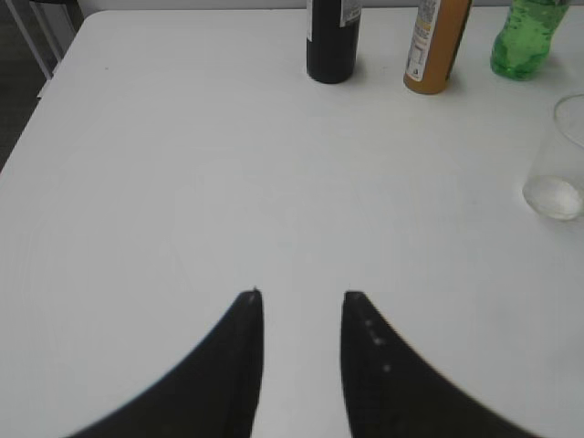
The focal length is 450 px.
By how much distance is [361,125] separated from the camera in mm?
484

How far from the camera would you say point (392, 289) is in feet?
1.173

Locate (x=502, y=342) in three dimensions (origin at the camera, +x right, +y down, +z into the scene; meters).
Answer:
(0.153, 0.101, 0.329)

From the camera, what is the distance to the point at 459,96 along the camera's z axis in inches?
20.23

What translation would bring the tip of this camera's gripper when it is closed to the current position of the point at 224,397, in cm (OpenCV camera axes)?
(-1.3, -0.1, -4.9)

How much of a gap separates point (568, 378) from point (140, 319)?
1.017 ft

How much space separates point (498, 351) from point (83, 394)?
0.292m

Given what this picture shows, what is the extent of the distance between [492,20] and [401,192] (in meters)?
0.355

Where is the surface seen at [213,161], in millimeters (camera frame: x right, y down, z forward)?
(-78, -42, 451)

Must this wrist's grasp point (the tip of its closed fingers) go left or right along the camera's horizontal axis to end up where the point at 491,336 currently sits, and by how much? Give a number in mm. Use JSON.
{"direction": "right", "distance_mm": 144}

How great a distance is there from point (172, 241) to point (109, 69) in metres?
0.285

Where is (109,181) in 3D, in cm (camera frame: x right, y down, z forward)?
(-17.6, -2.2, 43.6)

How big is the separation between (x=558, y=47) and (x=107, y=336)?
2.001 ft

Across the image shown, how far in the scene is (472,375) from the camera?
0.315 m

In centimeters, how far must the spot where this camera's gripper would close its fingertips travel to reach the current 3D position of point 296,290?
24.1

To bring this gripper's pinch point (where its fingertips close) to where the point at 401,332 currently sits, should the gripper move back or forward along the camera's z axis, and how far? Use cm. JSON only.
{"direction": "forward", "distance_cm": 21.4}

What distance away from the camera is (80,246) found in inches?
15.25

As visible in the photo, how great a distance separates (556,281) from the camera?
361 millimetres

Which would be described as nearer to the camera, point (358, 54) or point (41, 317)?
point (41, 317)

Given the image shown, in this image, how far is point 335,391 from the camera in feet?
1.014

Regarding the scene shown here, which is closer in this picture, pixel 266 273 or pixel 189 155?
pixel 266 273

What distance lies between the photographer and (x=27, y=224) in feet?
1.322

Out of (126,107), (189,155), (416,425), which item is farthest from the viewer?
(126,107)

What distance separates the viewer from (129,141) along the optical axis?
472 mm

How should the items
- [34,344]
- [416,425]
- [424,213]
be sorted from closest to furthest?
[416,425] < [34,344] < [424,213]

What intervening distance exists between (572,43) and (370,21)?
0.260 meters

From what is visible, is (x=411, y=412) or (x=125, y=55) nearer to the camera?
(x=411, y=412)
